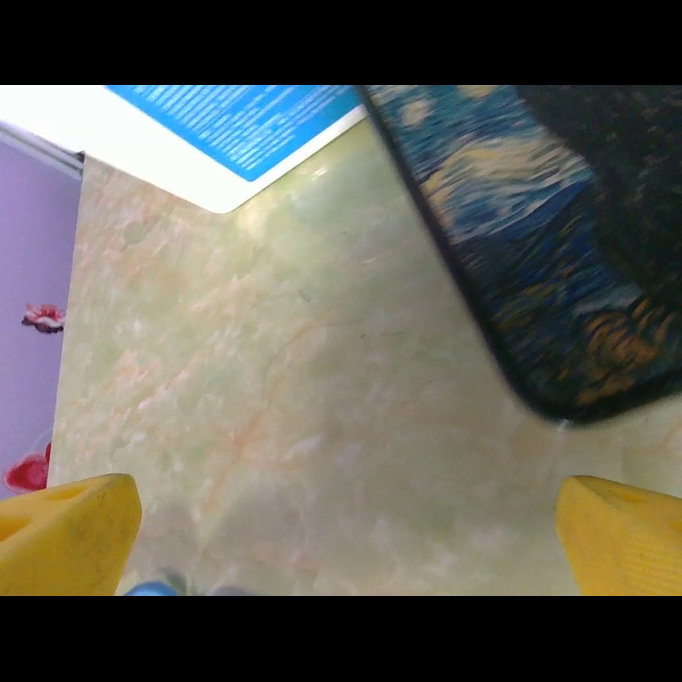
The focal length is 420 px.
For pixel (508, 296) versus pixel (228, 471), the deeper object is pixel (228, 471).
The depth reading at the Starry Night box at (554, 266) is ten centimetres.
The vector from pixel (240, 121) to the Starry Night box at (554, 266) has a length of nineteen centimetres.
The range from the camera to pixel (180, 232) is thirty-five centimetres.
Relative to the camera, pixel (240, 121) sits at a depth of twenty-two centimetres.
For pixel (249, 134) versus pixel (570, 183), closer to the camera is pixel (570, 183).
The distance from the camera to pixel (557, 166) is ten centimetres.
